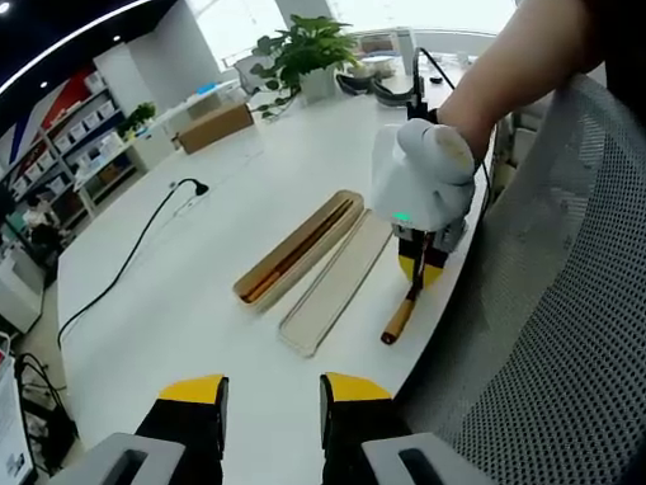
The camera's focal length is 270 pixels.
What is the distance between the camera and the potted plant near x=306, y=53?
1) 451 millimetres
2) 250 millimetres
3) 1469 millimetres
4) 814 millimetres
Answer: 4
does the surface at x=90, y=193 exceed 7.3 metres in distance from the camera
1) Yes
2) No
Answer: 2
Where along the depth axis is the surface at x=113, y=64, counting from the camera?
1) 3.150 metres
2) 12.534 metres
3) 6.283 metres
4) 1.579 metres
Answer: 1
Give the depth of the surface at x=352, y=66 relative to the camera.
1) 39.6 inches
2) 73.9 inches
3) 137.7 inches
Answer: 1
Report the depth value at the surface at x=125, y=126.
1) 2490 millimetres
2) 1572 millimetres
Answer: 1
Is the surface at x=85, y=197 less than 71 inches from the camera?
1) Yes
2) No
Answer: 2
